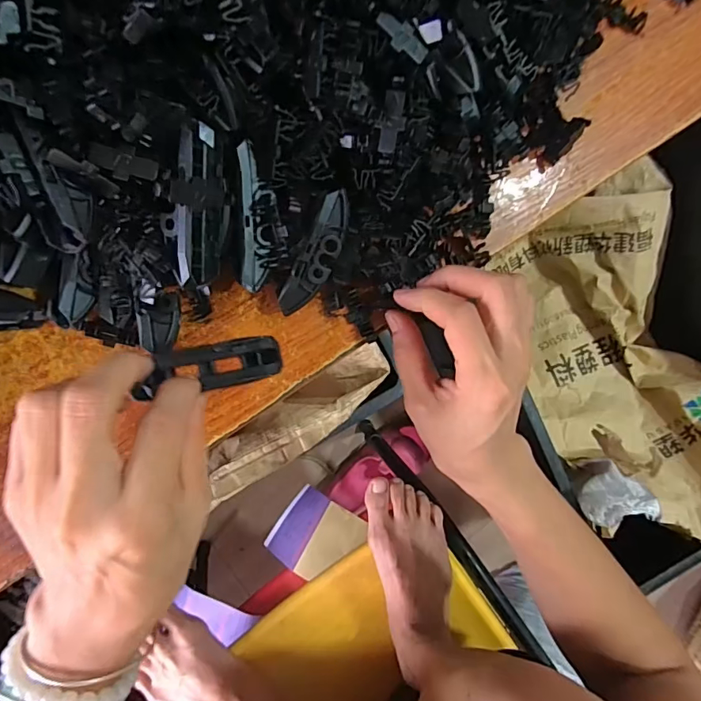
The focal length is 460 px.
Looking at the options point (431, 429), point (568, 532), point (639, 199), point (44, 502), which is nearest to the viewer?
point (44, 502)

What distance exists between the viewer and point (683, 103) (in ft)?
0.987

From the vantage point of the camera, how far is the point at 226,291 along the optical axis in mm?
260

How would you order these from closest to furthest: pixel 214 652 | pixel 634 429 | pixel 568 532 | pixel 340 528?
pixel 568 532 → pixel 214 652 → pixel 340 528 → pixel 634 429

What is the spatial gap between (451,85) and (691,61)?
0.188 m

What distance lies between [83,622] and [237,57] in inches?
9.84

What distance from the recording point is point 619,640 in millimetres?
287

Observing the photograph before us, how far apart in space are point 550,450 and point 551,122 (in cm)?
44.1

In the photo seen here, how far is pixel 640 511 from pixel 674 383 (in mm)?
317

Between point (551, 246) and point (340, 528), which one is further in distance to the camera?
point (551, 246)

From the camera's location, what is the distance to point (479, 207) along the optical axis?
0.909ft

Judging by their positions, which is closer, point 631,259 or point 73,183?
point 73,183

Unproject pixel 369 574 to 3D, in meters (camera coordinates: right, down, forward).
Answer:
(0.019, 0.230, 0.472)

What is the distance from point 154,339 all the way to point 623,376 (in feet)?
2.696

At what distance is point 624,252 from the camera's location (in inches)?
28.84

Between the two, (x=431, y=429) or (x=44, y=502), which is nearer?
(x=44, y=502)

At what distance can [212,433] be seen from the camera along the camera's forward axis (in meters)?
0.259

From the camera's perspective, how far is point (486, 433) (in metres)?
0.234

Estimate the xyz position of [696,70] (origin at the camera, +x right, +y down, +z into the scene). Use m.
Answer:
(0.228, -0.185, 0.303)

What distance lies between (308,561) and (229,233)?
1.528 feet

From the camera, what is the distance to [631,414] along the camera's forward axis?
2.579 ft

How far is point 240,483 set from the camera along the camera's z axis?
472mm

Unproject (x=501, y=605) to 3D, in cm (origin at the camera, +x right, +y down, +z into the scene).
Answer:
(15.7, 26.7, 48.1)
